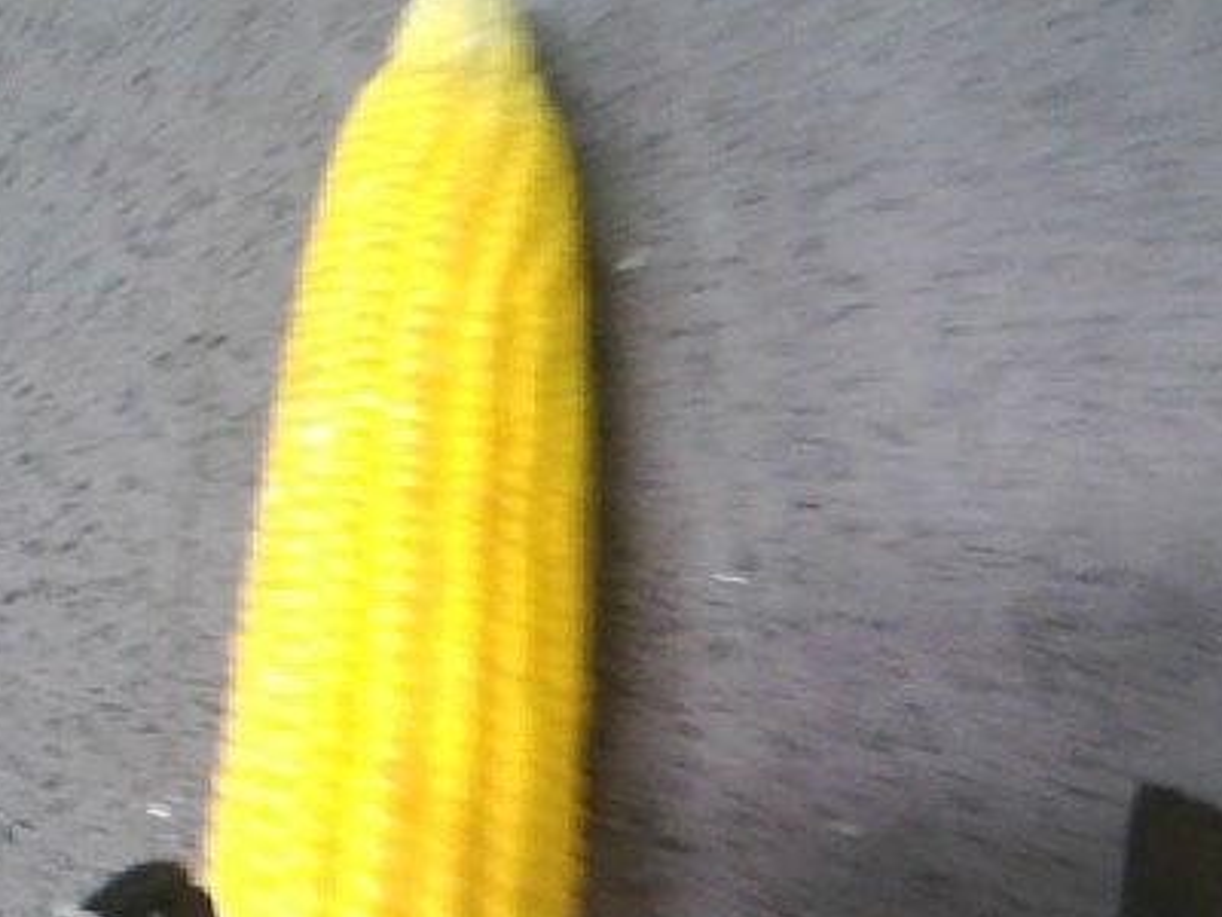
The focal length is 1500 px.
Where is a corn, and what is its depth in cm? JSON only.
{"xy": [398, 796], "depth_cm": 19.8}
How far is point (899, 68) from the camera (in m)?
0.282
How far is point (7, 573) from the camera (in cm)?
26.9
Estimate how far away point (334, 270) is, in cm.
23.1
